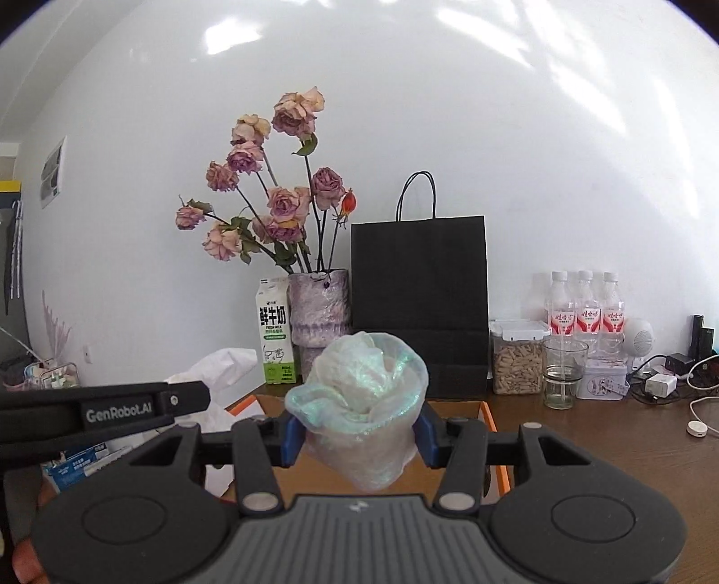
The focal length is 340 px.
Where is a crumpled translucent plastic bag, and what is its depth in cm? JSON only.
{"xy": [360, 395], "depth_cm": 11.0}
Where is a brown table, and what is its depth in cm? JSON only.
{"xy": [629, 449], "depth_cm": 32.7}
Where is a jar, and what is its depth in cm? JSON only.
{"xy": [517, 360], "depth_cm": 56.0}
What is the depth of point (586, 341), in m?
0.560
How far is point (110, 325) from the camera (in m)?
1.076
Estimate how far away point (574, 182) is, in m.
0.554
